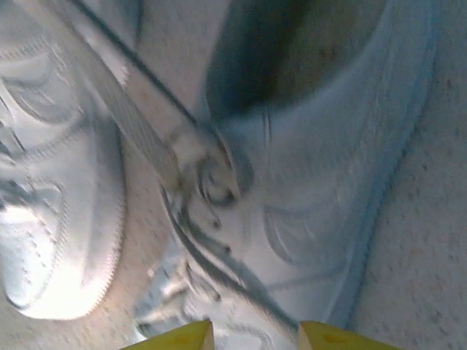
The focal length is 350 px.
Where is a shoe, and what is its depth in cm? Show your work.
Position in the image: (44, 134)
Edges: (27, 16), (65, 319)
Size in pixels = sqrt((65 - 27)^2 + (319 - 16)^2) = 305 px
Real size ≈ 20.4 cm
Distance = focal length * real size / size in pixels = 350 * 20.4 / 305 = 23.4 cm
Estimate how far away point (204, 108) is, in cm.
12.4
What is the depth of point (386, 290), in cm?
18.6
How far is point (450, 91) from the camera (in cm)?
18.1
